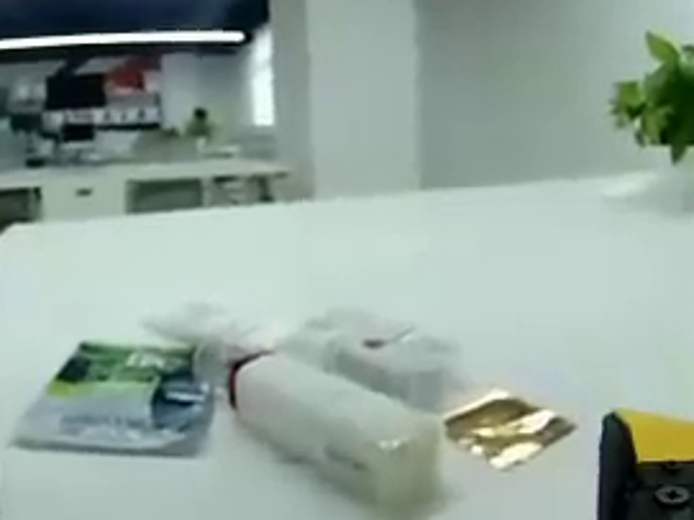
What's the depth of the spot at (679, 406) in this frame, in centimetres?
29.5
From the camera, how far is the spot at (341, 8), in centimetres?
283.0
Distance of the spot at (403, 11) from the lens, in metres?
2.965
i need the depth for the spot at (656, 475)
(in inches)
3.2
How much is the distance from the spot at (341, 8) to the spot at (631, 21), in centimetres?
162.5
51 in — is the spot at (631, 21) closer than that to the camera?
No
